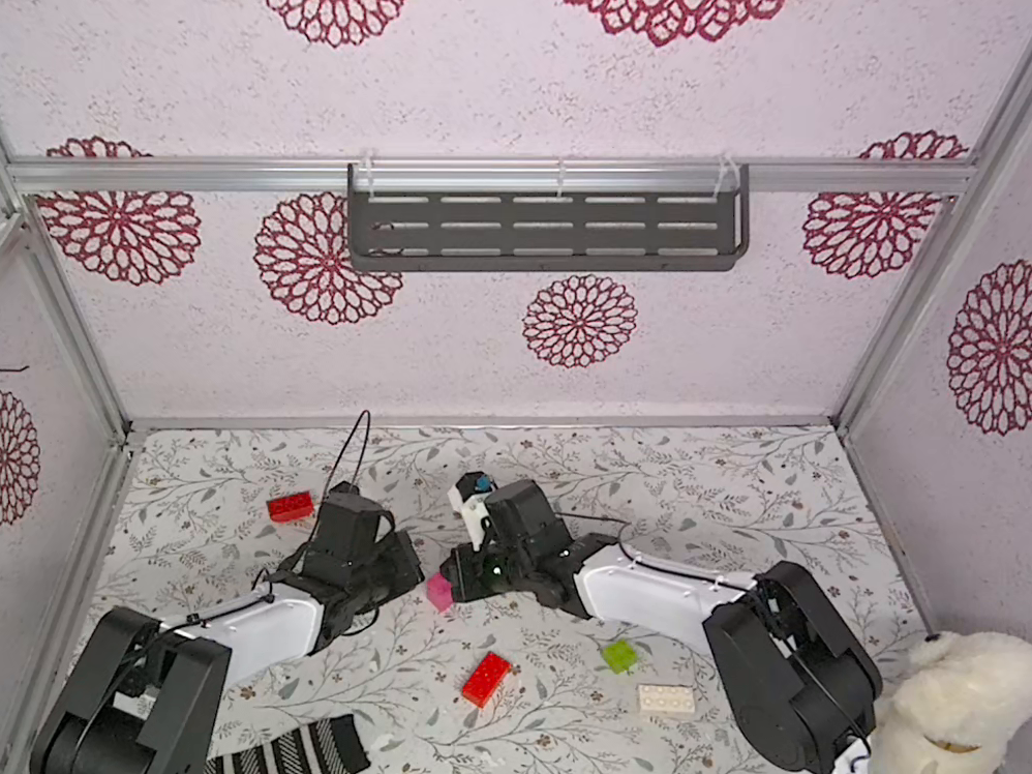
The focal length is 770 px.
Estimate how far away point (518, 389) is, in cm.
124.3
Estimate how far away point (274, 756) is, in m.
0.888
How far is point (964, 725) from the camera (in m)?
0.738
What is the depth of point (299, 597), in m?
0.685
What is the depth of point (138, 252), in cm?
104.5
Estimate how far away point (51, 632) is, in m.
1.055
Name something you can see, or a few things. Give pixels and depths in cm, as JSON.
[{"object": "red flat lego brick", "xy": [492, 672], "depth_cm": 94.6}]
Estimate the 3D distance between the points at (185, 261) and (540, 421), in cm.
59.9
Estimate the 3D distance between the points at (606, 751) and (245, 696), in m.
0.439
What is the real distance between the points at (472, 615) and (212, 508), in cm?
42.0
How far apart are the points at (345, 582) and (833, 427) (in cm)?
90.2
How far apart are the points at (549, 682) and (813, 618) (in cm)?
44.0
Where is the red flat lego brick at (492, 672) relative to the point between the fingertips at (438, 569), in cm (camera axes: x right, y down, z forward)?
6.7, 12.2, -3.6
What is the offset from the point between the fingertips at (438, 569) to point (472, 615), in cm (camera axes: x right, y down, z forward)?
4.3, 6.4, 3.5
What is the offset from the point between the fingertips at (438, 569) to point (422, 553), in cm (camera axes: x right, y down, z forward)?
-2.4, -1.4, 9.8
